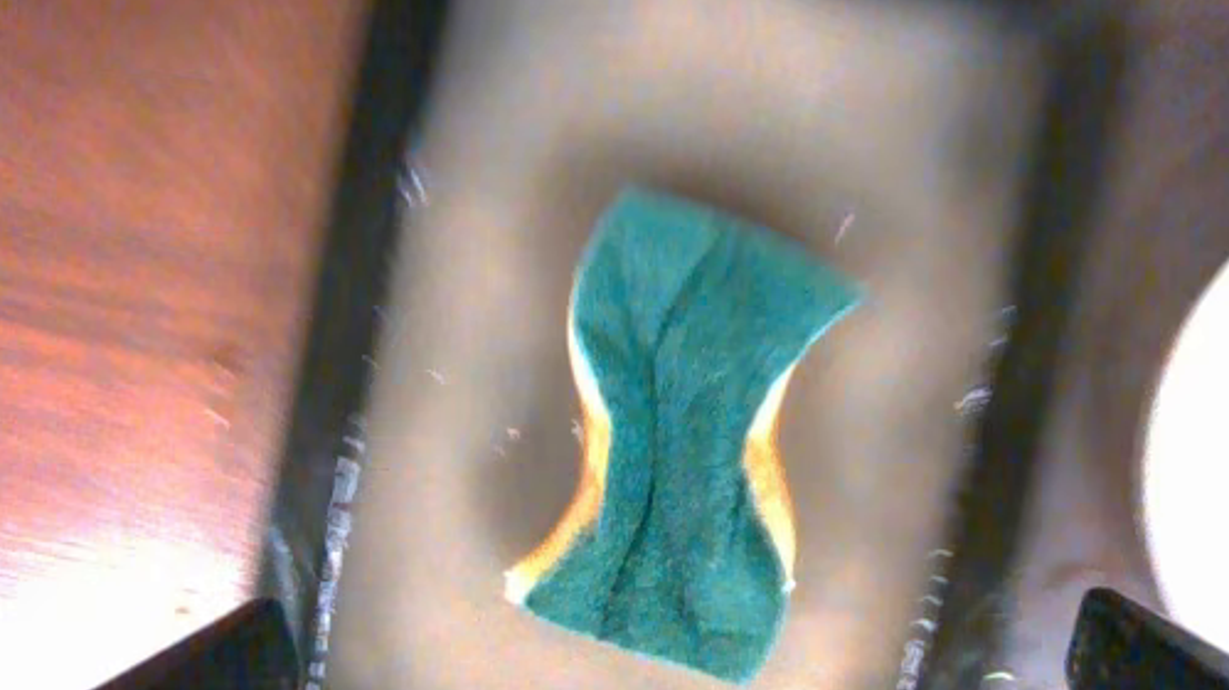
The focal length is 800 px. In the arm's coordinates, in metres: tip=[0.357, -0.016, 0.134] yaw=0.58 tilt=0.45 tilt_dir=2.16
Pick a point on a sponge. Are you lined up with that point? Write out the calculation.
Sponge: pixel (683, 442)
Going straight down, the gripper lands at: (689, 490)
Gap right in the image ≈ -0.002 m
Gap up in the image ≈ 0.012 m
Image right, in the arm's axes = (cos(yaw), sin(yaw)) = (cos(0.58), sin(0.58)) = (0.836, 0.548)
Image up, in the arm's axes = (-sin(yaw), cos(yaw)) = (-0.548, 0.836)
Move = gap right × image right + gap up × image up = -0.002 × (0.836, 0.548) + 0.012 × (-0.548, 0.836) = (-0.008, 0.009) m
Target = tip + move = (0.357, -0.016) + (-0.008, 0.009) = (0.349, -0.007) m
Distance to move = √((-0.008)² + 0.009²) = 0.012 m
Lined up (within 0.02 m)? 0.012 < 0.02, so yes
